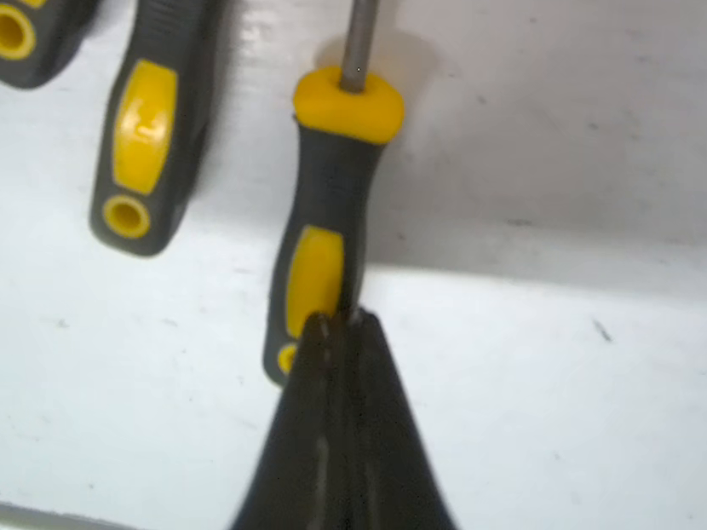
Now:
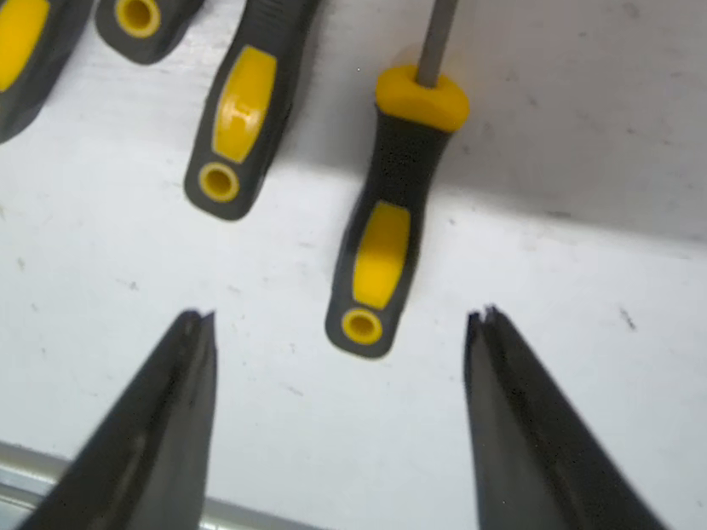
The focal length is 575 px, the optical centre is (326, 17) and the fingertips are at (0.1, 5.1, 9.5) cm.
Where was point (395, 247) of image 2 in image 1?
[328, 273]
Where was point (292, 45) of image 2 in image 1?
[195, 55]
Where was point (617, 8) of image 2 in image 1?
out of view
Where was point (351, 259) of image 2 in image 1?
[283, 289]
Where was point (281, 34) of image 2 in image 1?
[179, 43]
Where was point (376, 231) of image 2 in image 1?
[306, 257]
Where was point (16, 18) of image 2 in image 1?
out of view
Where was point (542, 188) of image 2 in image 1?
[498, 195]
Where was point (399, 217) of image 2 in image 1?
[329, 241]
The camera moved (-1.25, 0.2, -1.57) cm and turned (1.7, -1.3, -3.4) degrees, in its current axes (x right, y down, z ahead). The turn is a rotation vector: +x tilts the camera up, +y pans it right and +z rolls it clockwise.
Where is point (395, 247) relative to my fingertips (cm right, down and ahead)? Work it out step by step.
Same point in image 1: (328, 273)
Lens distortion: small
Without the rotation = (328, 273) rotated by (-1.7, 1.3, 3.4) degrees = (325, 294)
Disparity in x = 325 - 395 = -70 px
Pixels from centre = 325 - 326 = -1 px
Depth = (focal length · move right - pixels from centre · move ahead) / disparity = (575 · (-1.25) - (-1) · (-1.57)) / (-70) = (-718.75 - 1.57) / (-70) = -720.32 / (-70) = 10.3 cm
Right of the camera ≈ 1.2 cm
Down from the camera ≈ 3.9 cm
Offset = (right, down, depth) - fingertips = (1.2, 3.9, 10.3) - (0.1, 5.1, 9.5) = (1.1, -1.2, 0.8) cm
Between the fingers? maybe
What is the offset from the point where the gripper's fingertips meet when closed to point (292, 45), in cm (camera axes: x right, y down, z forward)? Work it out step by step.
Same point in image 1: (195, 55)
Lens distortion: small
Without the rotation = (195, 55) rotated by (-1.7, 1.3, 3.4) degrees = (206, 64)
Disparity in x = 206 - 292 = -86 px
Pixels from centre = 206 - 326 = -120 px
Depth = (focal length · move right - pixels from centre · move ahead) / disparity = (575 · (-1.25) - (-120) · (-1.57)) / (-86) = (-718.75 - 188.4) / (-86) = -907.15 / (-86) = 10.5 cm
Right of the camera = (x - centre x) · depth / focal length = (292 - 326) · 10.5 / 575 = -0.6 cm
Down from the camera = (y - centre y) · depth / focal length = (45 - 17) · 10.5 / 575 = 0.5 cm
Offset = (right, down, depth) - fingertips = (-0.6, 0.5, 10.5) - (0.1, 5.1, 9.5) = (-0.7, -4.6, 1.0) cm
Between the fingers? no
